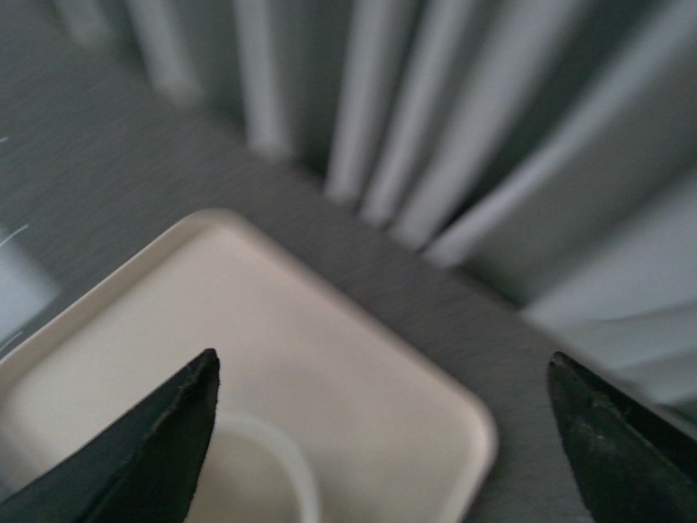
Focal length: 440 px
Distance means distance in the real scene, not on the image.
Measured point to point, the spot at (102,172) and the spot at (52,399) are 22.1 cm apart.
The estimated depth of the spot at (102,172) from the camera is 41.6 cm.
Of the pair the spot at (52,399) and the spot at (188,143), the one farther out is the spot at (188,143).
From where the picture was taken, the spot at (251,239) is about 38.4 cm away.
